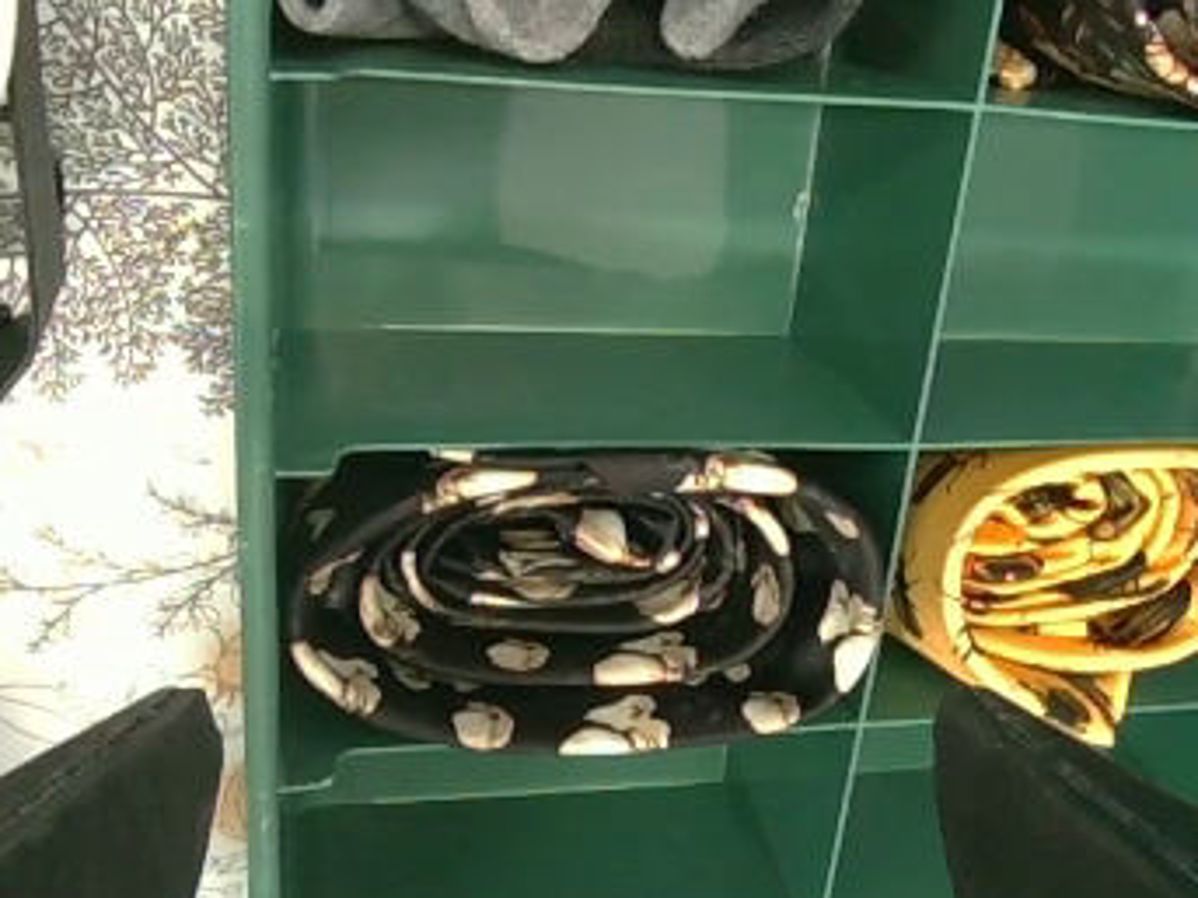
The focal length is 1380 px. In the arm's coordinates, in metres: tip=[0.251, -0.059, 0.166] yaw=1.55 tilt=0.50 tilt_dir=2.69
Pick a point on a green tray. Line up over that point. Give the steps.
Green tray: pixel (857, 260)
Going straight down, the gripper lands at: (454, 426)
Gap right in the picture ≈ 0.085 m
Gap up in the picture ≈ 0.018 m
Picture right, in the arm's axes = (cos(yaw), sin(yaw)) = (cos(1.55), sin(1.55)) = (0.021, 1.000)
Picture up, in the arm's axes = (-sin(yaw), cos(yaw)) = (-1.000, 0.021)
Move = gap right × picture right + gap up × picture up = 0.085 × (0.021, 1.000) + 0.018 × (-1.000, 0.021) = (-0.016, 0.085) m
New position = tip + move = (0.251, -0.059) + (-0.016, 0.085) = (0.235, 0.026) m
Distance to move = √((-0.016)² + 0.085²) = 0.086 m
Lined up to begin with (within 0.02 m)? 0.086 ≥ 0.02, so no
